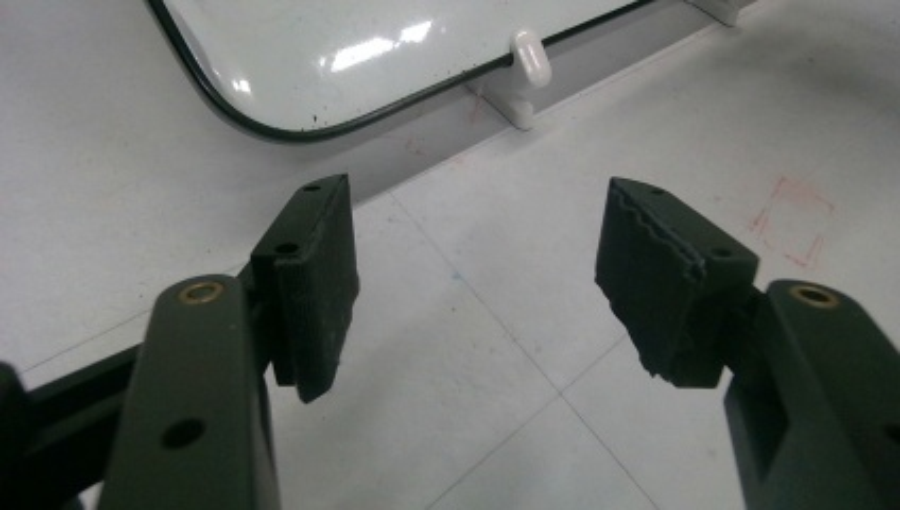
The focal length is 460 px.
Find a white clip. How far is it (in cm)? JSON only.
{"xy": [527, 77], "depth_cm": 17.6}
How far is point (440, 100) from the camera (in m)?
0.205
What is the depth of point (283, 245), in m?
0.080
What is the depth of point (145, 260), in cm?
14.8
